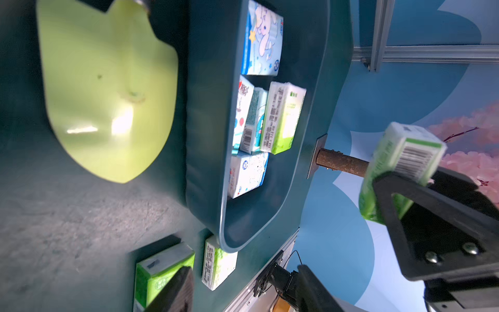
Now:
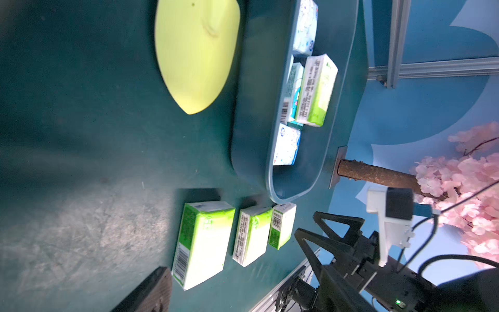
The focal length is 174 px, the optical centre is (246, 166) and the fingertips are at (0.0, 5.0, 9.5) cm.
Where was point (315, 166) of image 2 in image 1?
[283, 188]
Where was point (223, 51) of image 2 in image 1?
[158, 110]
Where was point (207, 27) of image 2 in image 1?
[127, 96]
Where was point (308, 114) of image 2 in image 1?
[272, 145]
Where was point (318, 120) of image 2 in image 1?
[284, 148]
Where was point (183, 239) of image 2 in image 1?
[138, 297]
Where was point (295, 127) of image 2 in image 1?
[260, 153]
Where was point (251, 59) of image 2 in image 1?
[197, 110]
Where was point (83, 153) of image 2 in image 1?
out of view
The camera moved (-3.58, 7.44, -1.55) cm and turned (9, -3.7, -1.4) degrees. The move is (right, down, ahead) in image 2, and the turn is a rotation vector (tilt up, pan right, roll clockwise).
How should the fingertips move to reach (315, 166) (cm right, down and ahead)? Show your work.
Match in image 1: (283, 188)
Lens distortion: small
Corrected for the turn = (283, 188) rotated by (-9, 3.7, 1.4) degrees = (295, 218)
Parallax in y = 218 − 166 = 52 px
Pixels from centre = 218 − 166 = 52 px
Depth = (focal length × move down − pixels from centre × move ahead) ÷ parallax = (174 × 7.44 − 52 × (-1.55)) ÷ 52 = (1294.56 − (-80.6)) ÷ 52 = 1375.16 ÷ 52 = 26.4 cm
Right of the camera = (x − centre x) × depth ÷ focal length = (315 − 246) × 26.4 ÷ 174 = 10.5 cm
Down from the camera = (y − centre y) × depth ÷ focal length = (166 − 166) × 26.4 ÷ 174 = 0.0 cm
Offset = (right, down, depth) − fingertips = (10.5, 0.0, 26.4) − (0.0, 5.0, 9.5) = (10.5, -5.0, 16.9) cm
Is that point where the fingertips would close? no
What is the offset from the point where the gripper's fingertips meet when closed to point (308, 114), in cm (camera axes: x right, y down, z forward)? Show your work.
Match in image 1: (272, 145)
Lens distortion: small
Corrected for the turn = (272, 145) rotated by (-9, 3.7, 1.4) degrees = (284, 173)
Parallax in y = 173 − 114 = 59 px
Pixels from centre = 173 − 166 = 7 px
Depth = (focal length × move down − pixels from centre × move ahead) ÷ parallax = (174 × 7.44 − 7 × (-1.55)) ÷ 59 = (1294.56 − (-10.85)) ÷ 59 = 1305.41 ÷ 59 = 22.1 cm
Right of the camera ≈ 7.9 cm
Down from the camera ≈ -6.2 cm
Offset = (right, down, depth) − fingertips = (7.9, -6.2, 22.1) − (0.0, 5.0, 9.5) = (7.9, -11.2, 12.6) cm
Is that point where the fingertips would close? no
